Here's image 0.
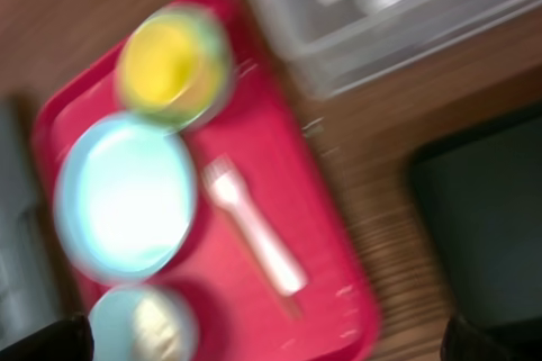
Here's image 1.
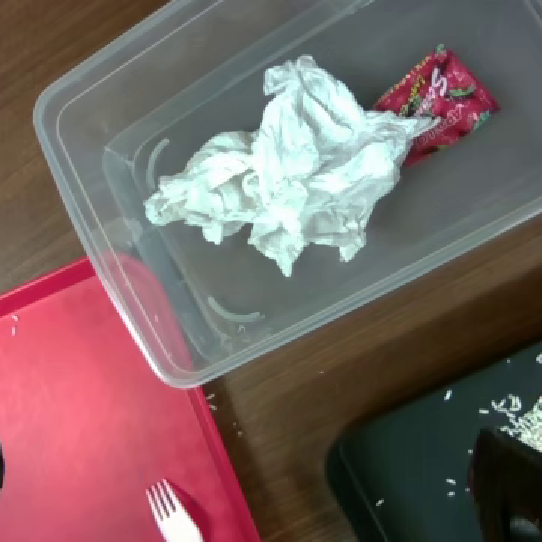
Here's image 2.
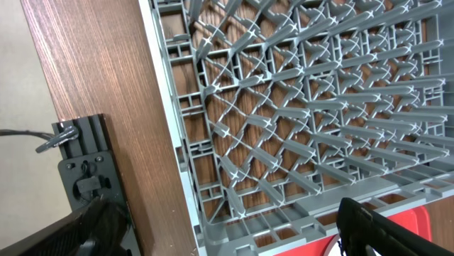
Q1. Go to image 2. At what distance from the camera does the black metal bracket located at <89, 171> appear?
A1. Approx. 30.7 cm

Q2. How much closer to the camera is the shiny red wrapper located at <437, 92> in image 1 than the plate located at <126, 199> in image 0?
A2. 11.4 cm

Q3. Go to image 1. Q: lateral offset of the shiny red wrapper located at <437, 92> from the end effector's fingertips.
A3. 12.6 cm to the right

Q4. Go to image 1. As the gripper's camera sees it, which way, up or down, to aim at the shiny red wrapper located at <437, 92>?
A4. Up

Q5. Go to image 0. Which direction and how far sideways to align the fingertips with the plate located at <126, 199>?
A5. 16.4 cm to the left

